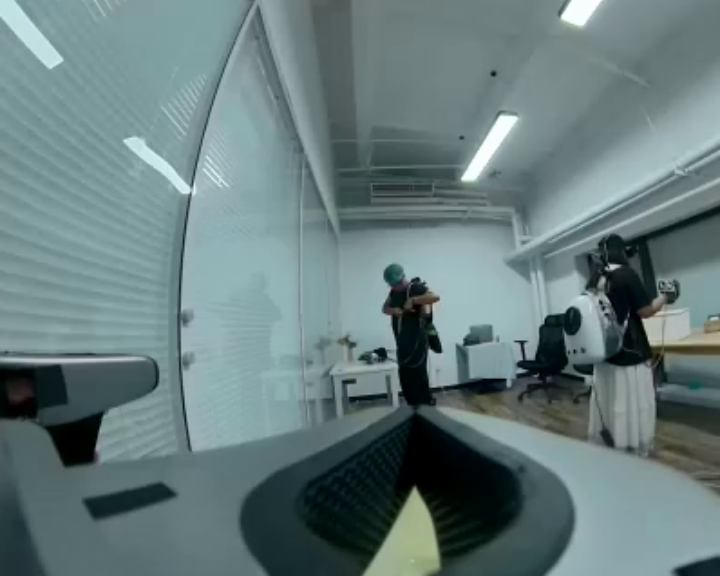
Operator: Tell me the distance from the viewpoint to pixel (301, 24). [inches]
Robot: Measured from the camera, pixel (301, 24) is 52.7 inches away.
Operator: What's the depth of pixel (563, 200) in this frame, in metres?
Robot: The z-distance from the camera to pixel (563, 200) is 2.644 metres.
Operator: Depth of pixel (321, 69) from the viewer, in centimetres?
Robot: Measured from the camera, pixel (321, 69) is 206.7 centimetres away.
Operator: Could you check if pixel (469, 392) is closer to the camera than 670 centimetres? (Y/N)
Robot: Y
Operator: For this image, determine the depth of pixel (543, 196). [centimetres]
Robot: Pixel (543, 196) has a depth from the camera of 301.7 centimetres.
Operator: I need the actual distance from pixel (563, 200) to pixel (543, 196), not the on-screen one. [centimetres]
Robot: As the crow flies, pixel (563, 200) to pixel (543, 196) is 40.7 centimetres.
